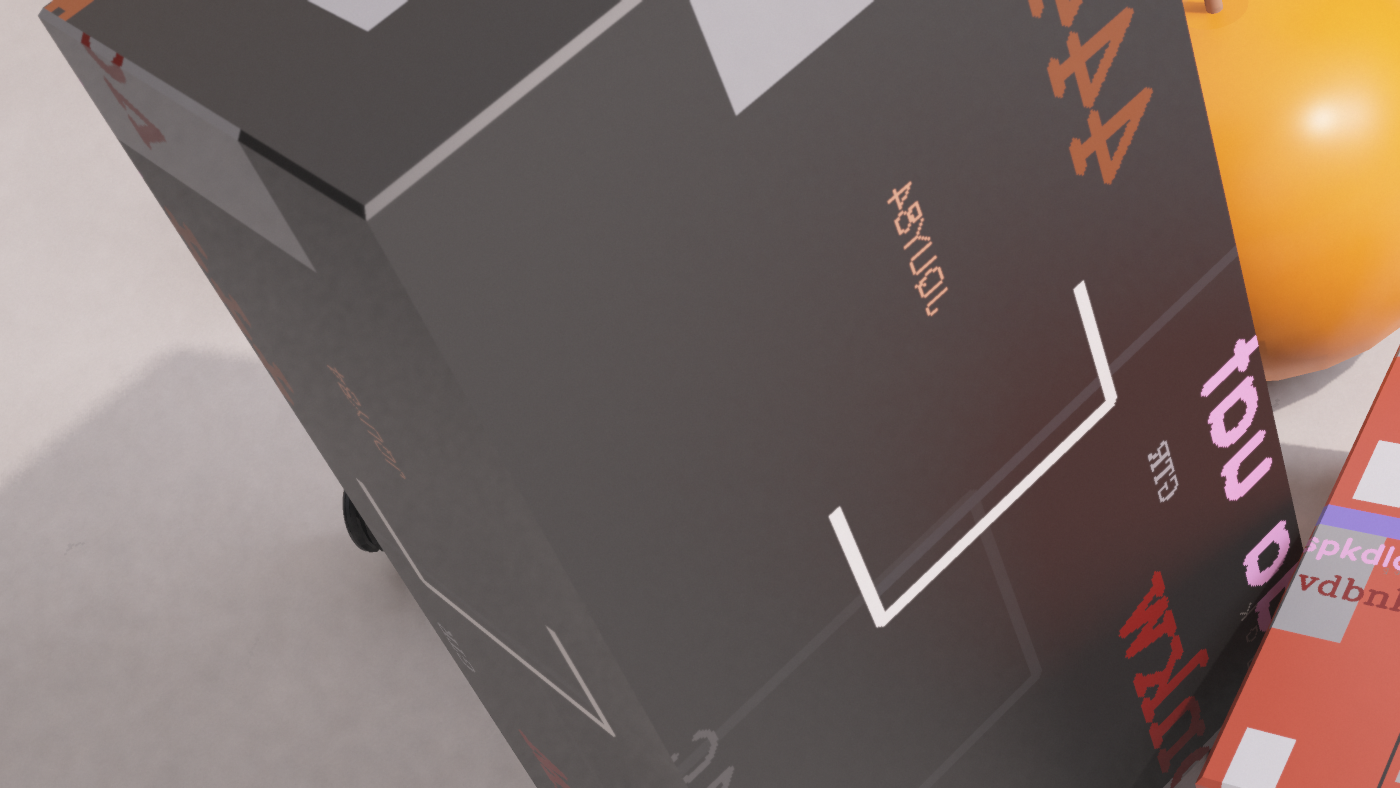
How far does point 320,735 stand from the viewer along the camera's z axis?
1.247 ft

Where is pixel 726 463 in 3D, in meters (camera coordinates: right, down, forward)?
(0.003, 0.007, 0.234)

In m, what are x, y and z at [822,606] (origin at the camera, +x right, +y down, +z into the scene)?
(0.014, 0.024, 0.253)

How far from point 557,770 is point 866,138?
0.12 metres

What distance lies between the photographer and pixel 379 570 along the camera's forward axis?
40.3 centimetres

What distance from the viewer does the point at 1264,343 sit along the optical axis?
0.34 m

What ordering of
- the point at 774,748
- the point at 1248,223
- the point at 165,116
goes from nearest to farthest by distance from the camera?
the point at 165,116, the point at 774,748, the point at 1248,223

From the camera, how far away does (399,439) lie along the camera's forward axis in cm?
24.3

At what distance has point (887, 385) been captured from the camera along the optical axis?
0.805 feet

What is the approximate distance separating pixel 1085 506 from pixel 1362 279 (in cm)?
7.7

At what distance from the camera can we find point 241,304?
0.26 metres

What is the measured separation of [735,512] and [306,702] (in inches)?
6.67

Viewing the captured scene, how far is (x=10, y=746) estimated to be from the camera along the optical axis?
0.40m

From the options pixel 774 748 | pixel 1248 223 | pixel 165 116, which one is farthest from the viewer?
pixel 1248 223

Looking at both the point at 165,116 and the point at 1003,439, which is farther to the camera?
the point at 1003,439

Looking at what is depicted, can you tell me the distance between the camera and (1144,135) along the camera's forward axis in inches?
10.13

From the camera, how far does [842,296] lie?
0.772 ft

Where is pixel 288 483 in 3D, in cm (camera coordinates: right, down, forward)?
(-7.7, 1.7, 42.8)

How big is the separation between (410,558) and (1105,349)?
0.295 feet

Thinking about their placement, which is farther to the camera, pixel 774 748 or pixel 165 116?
pixel 774 748

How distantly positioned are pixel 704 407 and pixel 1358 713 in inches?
4.24

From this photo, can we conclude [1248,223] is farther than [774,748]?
Yes

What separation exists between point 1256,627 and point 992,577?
63 mm
